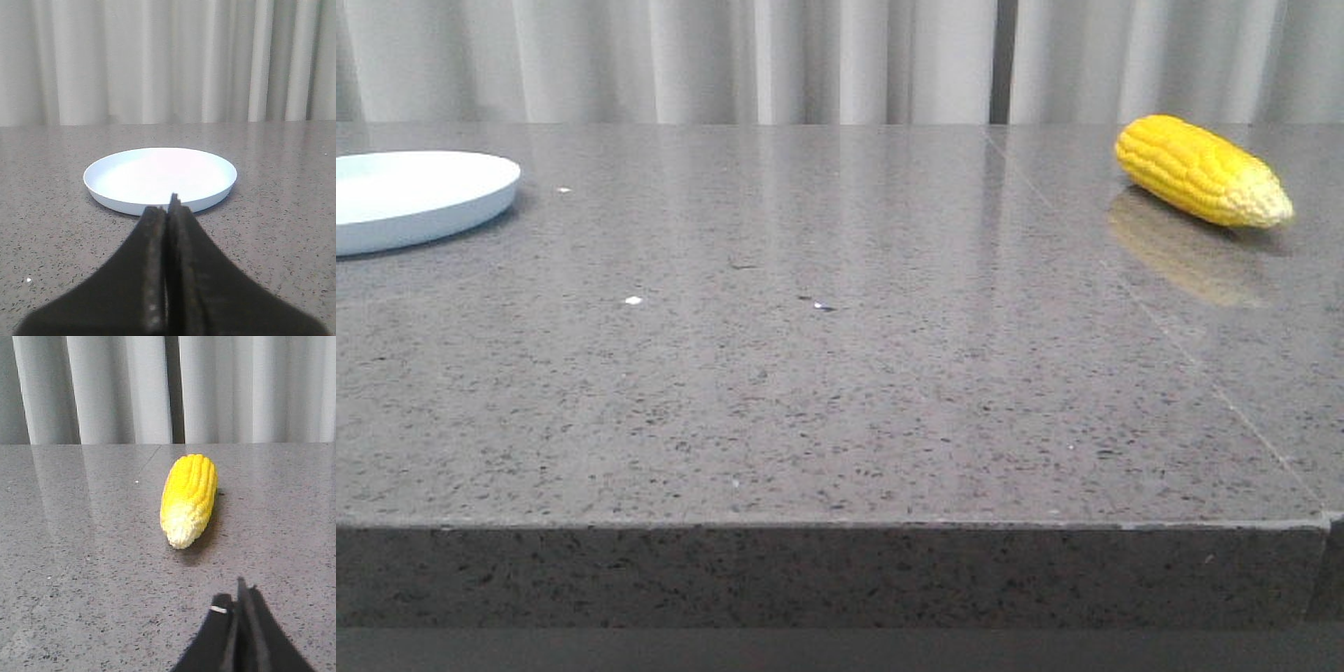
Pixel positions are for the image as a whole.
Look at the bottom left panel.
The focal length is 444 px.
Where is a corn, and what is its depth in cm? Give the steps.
Position in the image: (189, 498)
Endpoints: (162, 494), (213, 507)
Apparent size = √((213 - 162)² + (507 - 494)²) = 53 px
Real size ≈ 4.7 cm
Depth = focal length · real size / apparent size = 444 · 4.7 / 53 = 39.4 cm
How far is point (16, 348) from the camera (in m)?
0.694
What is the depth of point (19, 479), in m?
0.572
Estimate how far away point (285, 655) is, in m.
0.082
